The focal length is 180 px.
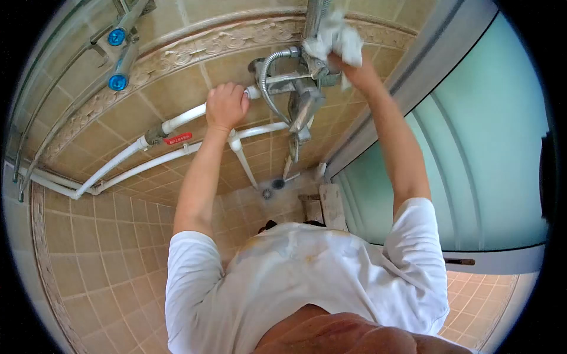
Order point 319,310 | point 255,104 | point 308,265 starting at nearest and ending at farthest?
point 319,310 < point 308,265 < point 255,104

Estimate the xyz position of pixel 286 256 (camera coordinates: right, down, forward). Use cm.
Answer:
(1.5, 12.8, 27.2)

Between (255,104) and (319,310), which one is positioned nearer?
(319,310)

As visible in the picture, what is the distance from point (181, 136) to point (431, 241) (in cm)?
52.4

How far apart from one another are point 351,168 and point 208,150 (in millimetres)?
871

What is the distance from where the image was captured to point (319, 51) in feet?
0.786

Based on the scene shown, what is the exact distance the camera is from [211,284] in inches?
8.71

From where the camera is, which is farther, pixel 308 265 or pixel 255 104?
pixel 255 104

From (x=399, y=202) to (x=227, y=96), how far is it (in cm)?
41.0

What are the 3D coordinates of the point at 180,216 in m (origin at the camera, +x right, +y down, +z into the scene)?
(-0.178, 0.073, 0.295)

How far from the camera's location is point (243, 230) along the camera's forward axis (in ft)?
4.380

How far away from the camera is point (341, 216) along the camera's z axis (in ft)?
3.235

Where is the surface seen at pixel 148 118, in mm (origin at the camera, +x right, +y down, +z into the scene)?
(-340, -156, 369)

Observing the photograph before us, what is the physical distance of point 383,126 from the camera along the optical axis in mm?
277

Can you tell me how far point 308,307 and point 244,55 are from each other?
441 mm

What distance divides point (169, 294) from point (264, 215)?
1.198m

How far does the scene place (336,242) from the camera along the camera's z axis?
0.283m

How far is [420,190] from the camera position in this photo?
24.4 cm

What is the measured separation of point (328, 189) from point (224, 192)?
0.759 meters

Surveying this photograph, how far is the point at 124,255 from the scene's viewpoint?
61.6 cm

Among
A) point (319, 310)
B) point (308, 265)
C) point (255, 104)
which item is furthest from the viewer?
point (255, 104)

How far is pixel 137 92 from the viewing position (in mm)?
270
